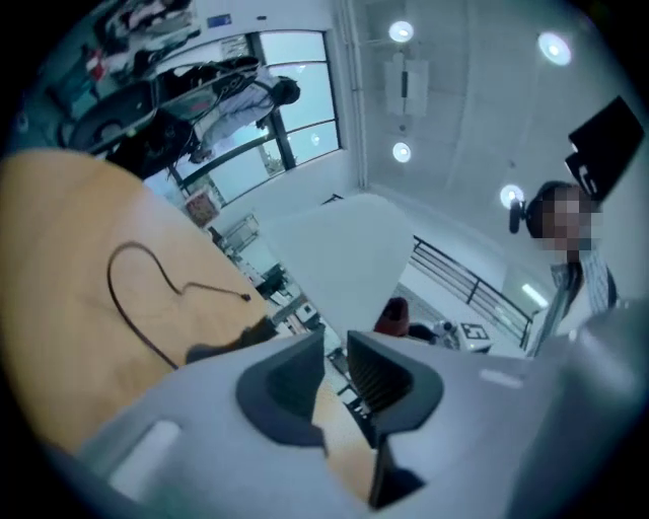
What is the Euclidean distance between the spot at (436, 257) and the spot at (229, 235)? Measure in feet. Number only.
15.0
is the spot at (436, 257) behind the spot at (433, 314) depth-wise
yes
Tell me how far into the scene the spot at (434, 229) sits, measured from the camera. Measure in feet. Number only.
10.2
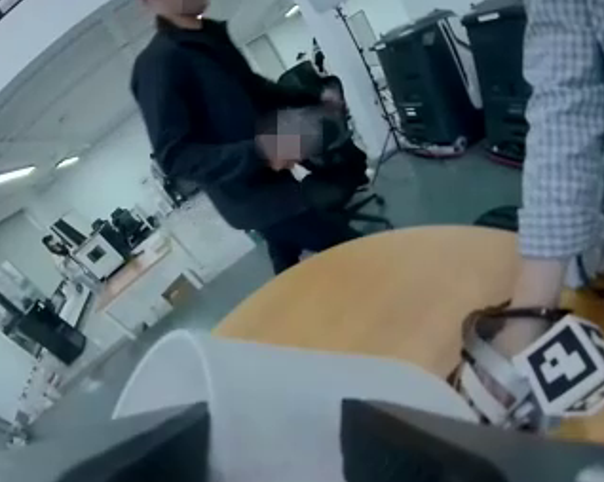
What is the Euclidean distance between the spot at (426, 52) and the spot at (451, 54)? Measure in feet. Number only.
0.7
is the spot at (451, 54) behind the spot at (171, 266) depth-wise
no
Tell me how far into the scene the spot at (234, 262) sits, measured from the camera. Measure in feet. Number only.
8.7
